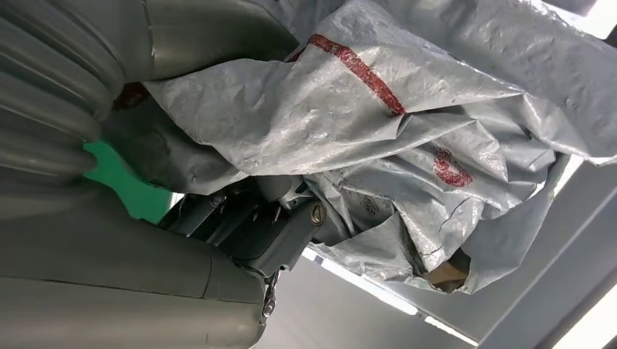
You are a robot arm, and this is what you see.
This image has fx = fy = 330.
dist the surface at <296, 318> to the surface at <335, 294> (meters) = 0.46
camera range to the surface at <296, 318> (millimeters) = 3225
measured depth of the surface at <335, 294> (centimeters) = 320
